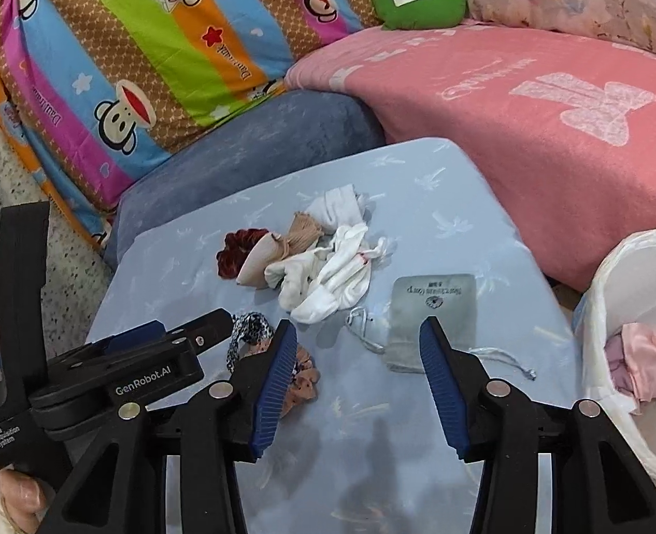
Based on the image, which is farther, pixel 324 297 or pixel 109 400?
pixel 324 297

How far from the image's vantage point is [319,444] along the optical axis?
0.742 feet

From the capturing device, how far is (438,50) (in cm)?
64.4

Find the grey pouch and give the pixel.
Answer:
(431, 311)

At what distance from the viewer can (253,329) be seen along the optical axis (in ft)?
0.95

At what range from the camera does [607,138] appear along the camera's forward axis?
262 mm

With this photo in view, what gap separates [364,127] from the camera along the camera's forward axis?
750 mm

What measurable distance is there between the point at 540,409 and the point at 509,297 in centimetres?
20.5

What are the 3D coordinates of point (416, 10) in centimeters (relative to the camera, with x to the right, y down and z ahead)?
(29.6, -91.6, 84.8)

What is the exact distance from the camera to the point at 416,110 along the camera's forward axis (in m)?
0.53

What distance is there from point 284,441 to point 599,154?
451 millimetres

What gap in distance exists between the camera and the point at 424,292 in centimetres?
28.1

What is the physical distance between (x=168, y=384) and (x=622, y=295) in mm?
411

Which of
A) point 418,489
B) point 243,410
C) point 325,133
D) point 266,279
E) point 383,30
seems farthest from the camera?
point 383,30

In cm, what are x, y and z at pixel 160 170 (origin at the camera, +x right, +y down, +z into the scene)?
(-52.0, -28.5, 86.3)

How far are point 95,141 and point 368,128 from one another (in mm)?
803

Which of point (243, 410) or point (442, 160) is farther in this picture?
point (442, 160)

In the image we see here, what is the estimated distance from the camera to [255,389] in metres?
0.08
